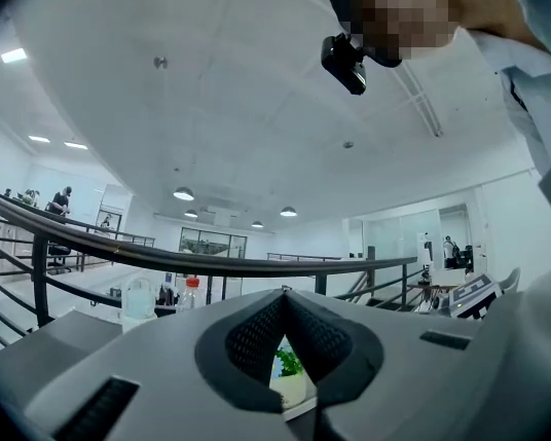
Quick one: depth of the spot at (x=222, y=126)? Give it in metres. Tell me briefly.
Answer: Its depth is about 3.11 m.
How far do you reckon the spot at (x=406, y=277) is from the spot at (x=222, y=126)? Give it in metres. Tell me briefly.
Answer: Best guess: 4.28 m.
How far does the spot at (x=246, y=285) lie from the point of view of this shot? Give it in metres. Tell me briefly.
Answer: About 8.51 m.
Tell me how far into the scene the spot at (x=310, y=139) sits, measured from the camera. Give it in metres. Tell me briefly.
Answer: 3.27 m from the camera.
Which is further off, the spot at (x=206, y=155) or the spot at (x=406, y=277)? Tell me briefly.
Answer: The more distant is the spot at (x=206, y=155).
Say the depth of the spot at (x=170, y=187). Give it in metres. Tell me briefly.
Answer: Depth: 5.78 m.
Work out how far the spot at (x=198, y=147) is from the camera's viewpoint. Give it in metres. Tell me briefly.
Answer: The spot at (x=198, y=147) sits about 3.77 m away.
